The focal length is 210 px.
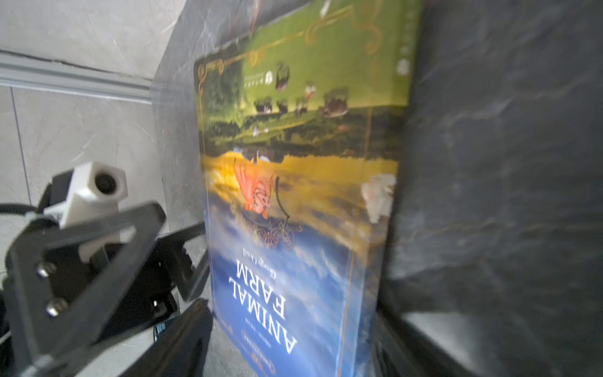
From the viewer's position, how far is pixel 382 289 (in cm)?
9.1

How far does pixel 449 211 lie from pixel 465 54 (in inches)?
1.77

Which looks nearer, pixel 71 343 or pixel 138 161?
pixel 71 343

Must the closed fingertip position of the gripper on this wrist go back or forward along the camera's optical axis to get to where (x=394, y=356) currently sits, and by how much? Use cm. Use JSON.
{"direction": "back", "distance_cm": 2.1}

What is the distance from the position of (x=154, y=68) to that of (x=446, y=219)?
1.574 feet

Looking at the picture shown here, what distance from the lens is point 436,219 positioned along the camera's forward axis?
0.239 ft

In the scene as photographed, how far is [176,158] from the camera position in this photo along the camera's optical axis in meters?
0.294

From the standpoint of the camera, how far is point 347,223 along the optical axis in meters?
0.084

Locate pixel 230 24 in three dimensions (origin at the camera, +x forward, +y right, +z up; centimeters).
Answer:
(15.4, -4.2, 11.2)

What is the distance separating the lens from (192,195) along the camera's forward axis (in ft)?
0.869

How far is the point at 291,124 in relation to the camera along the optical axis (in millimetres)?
99

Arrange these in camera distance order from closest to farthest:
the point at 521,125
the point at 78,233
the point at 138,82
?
the point at 521,125
the point at 78,233
the point at 138,82

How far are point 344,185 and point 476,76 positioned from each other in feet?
0.161

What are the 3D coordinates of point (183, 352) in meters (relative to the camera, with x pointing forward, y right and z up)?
(0.073, -0.037, -0.053)

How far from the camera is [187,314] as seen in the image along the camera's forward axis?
0.081m

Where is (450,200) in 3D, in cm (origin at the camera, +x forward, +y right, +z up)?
(6.9, 5.3, -0.4)

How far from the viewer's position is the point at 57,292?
4.38 inches

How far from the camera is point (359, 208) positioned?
0.080 m

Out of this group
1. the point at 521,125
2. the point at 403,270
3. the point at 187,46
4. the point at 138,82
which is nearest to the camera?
the point at 521,125

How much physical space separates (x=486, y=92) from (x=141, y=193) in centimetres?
51.6

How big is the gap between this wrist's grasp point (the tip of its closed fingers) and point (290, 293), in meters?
0.021

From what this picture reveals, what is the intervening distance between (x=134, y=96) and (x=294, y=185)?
476 millimetres

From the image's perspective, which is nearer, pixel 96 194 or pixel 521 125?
pixel 521 125

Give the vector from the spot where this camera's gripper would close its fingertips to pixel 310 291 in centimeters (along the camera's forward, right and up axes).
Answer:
(1.0, 1.2, 0.3)

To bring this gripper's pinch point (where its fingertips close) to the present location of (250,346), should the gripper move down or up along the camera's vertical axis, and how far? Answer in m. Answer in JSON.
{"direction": "down", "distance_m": 0.060}

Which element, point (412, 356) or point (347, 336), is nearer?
point (412, 356)

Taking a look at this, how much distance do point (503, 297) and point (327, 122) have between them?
0.253ft
